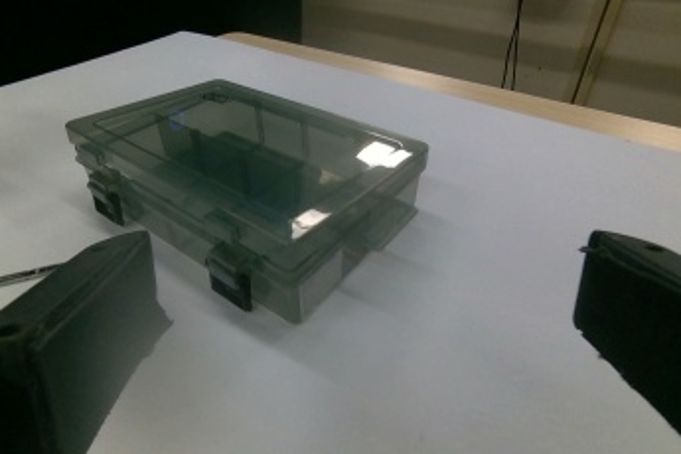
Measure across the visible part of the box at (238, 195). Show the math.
Physical span ≈ 21.1 cm
Endpoints: (70, 143), (388, 242)
Span in pixels = sqrt((388 - 70)^2 + (242 - 143)^2) = 333 px
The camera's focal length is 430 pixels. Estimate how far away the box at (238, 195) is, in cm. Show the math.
Depth = focal length * physical span / span in pixels = 430 * 21.1 / 333 = 27.2 cm
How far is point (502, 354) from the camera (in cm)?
20.2
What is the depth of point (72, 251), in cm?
26.5
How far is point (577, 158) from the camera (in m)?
0.336
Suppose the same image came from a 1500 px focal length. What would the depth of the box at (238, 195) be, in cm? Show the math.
Depth = focal length * physical span / span in pixels = 1500 * 21.1 / 333 = 95.0 cm
